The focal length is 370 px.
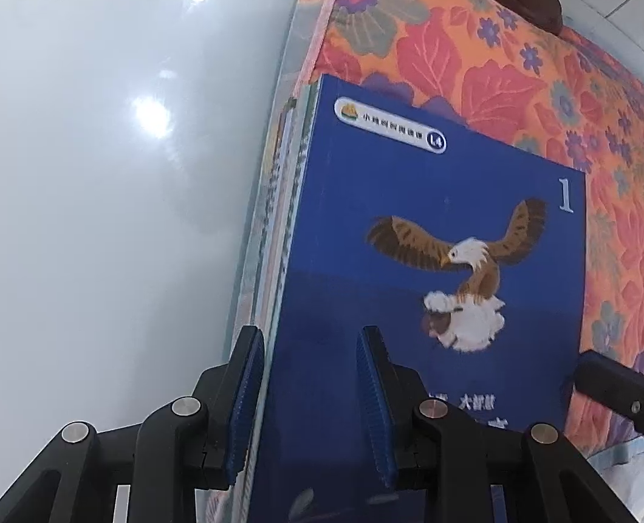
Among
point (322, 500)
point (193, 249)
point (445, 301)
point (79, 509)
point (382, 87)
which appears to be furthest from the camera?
point (382, 87)

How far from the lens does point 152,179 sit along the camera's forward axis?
18.9 cm

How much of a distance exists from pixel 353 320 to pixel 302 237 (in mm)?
36

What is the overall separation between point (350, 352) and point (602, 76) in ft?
1.375

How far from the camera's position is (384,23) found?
8.74 inches

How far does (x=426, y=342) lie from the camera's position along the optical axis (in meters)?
0.145

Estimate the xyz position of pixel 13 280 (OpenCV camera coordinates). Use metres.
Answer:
(-0.178, 0.014, 0.162)

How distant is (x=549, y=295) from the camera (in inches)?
6.45

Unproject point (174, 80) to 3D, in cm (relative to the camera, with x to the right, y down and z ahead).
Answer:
(-9.1, -11.1, 19.8)

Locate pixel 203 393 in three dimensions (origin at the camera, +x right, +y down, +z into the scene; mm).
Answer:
(-30, 34, 88)

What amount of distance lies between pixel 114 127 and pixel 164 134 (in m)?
0.034

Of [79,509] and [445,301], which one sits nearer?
[79,509]

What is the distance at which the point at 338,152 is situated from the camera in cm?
14.6

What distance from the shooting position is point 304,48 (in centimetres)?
20.8

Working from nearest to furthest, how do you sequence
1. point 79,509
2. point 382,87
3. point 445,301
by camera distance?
1. point 79,509
2. point 445,301
3. point 382,87

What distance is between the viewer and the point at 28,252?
16.7cm

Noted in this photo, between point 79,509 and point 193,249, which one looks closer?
point 79,509

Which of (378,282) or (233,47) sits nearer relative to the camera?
(378,282)

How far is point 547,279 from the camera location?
165 millimetres

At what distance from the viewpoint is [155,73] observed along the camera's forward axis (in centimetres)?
19.6

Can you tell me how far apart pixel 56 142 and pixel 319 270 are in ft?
0.596

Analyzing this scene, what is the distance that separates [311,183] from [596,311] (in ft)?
0.851

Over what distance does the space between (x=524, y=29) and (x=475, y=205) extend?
9.14 inches
